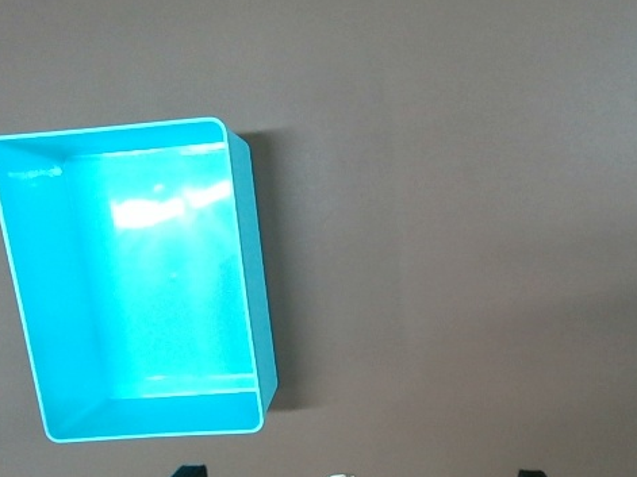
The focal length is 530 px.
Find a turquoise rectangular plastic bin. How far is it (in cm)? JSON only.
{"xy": [131, 234], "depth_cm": 62.1}
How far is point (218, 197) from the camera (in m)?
0.611
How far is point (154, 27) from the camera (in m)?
0.577
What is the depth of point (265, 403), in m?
0.584
